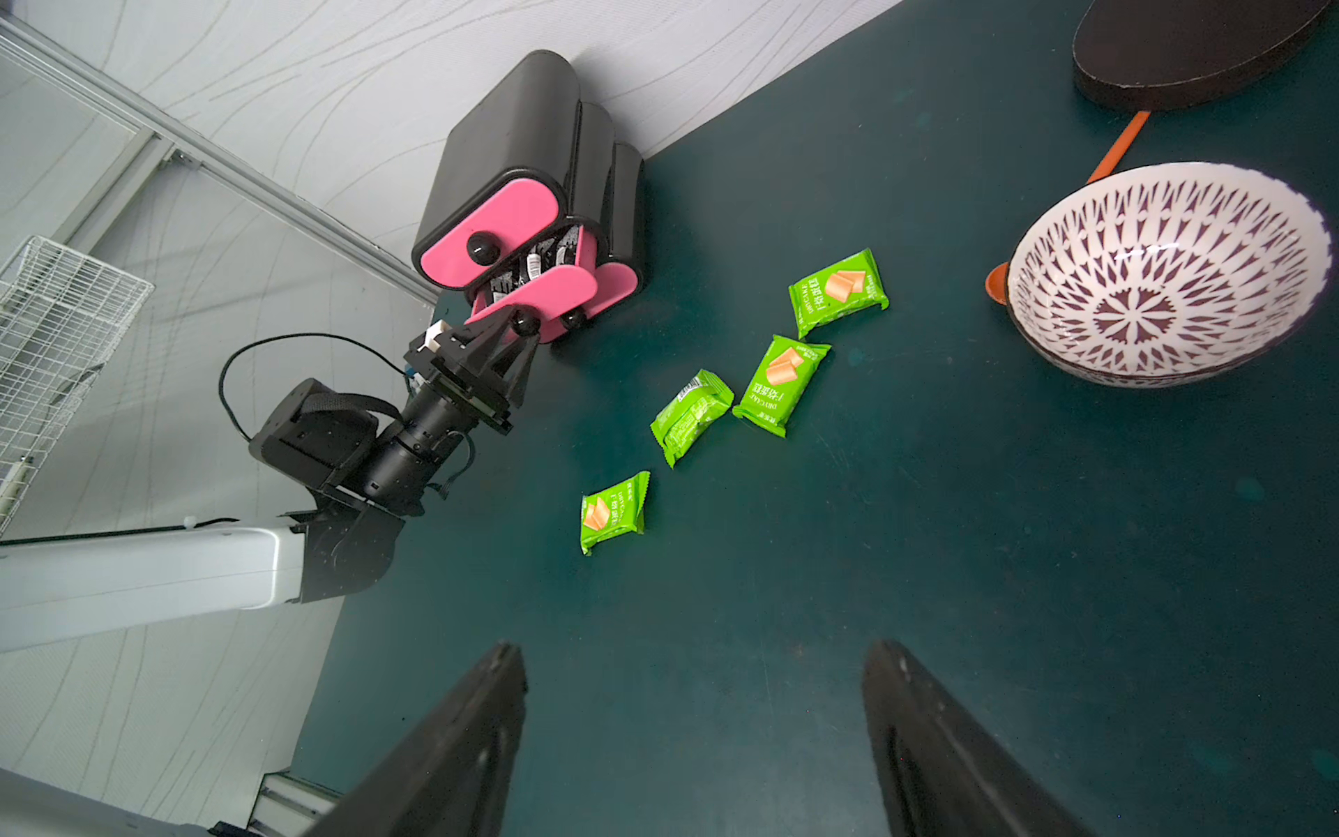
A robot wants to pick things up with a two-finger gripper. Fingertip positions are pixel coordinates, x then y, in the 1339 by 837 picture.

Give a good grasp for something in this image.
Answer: [[667, 391], [711, 454]]

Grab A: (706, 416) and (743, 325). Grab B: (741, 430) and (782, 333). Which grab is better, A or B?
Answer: B

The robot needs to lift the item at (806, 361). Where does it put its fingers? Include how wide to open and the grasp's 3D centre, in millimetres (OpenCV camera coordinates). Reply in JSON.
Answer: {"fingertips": [[742, 370], [822, 410]], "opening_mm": 85, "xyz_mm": [82, -16, 393]}

